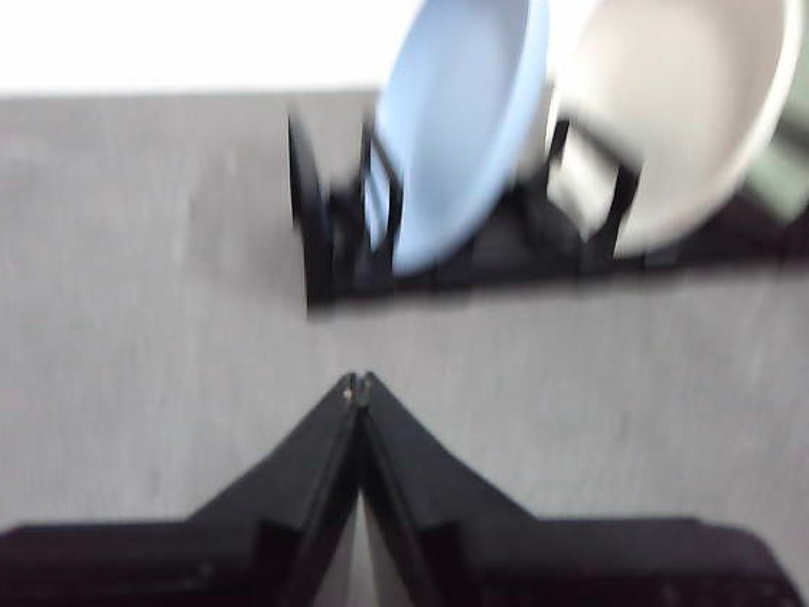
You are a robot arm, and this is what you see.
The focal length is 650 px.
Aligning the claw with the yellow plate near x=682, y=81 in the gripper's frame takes 20.7 centimetres to the right and 3.2 centimetres up.
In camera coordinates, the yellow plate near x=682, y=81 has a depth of 42.2 centimetres.
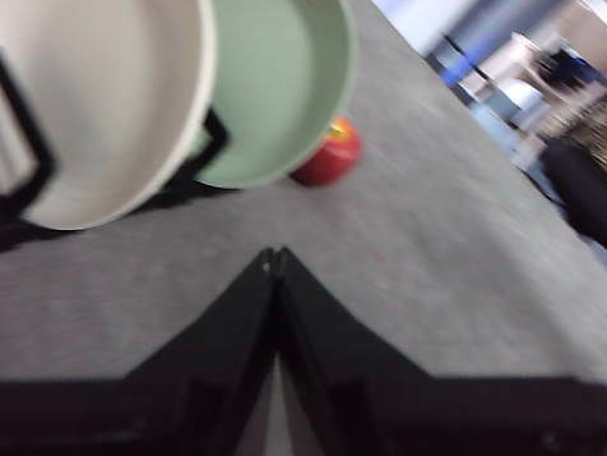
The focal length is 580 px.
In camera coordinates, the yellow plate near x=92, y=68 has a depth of 38.6 centimetres.
